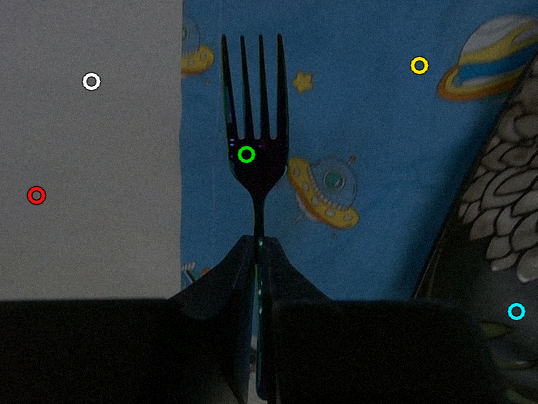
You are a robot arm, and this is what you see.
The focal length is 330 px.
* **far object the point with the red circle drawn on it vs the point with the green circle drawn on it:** point with the red circle drawn on it
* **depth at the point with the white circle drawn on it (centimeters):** 25
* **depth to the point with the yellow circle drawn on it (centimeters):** 17
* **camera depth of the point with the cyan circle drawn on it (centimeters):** 17
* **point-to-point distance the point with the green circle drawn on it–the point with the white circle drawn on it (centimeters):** 19
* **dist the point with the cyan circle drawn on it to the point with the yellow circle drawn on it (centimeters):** 14
